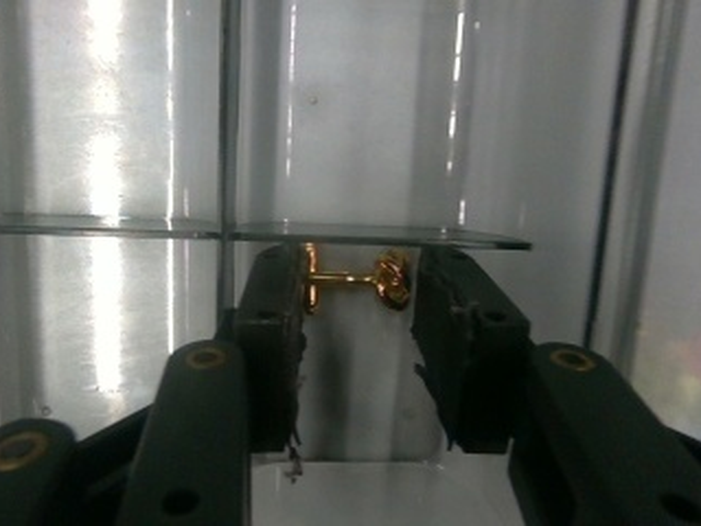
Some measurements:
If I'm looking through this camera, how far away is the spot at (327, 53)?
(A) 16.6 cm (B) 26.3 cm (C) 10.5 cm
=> C
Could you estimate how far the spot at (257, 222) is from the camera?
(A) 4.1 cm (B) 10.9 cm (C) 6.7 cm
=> B
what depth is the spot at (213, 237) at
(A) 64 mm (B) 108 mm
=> B
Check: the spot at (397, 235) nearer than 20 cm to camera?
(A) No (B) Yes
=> B
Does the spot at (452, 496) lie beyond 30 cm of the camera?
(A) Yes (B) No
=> B
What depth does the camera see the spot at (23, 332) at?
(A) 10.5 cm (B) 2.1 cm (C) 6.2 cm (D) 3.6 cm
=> A
